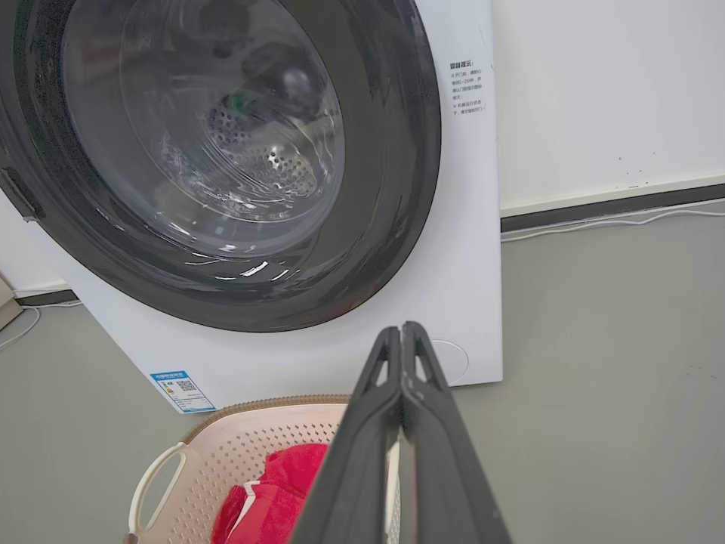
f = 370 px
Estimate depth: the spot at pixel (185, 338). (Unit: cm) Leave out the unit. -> 64.5
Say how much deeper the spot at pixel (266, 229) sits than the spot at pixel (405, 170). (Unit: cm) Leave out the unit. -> 9.5
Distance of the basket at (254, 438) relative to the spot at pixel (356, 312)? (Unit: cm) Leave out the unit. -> 25.8
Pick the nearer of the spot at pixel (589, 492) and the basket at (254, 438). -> spot at pixel (589, 492)
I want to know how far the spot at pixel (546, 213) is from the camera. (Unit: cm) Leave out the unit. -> 107.7
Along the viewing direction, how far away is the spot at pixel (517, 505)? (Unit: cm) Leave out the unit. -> 47.0
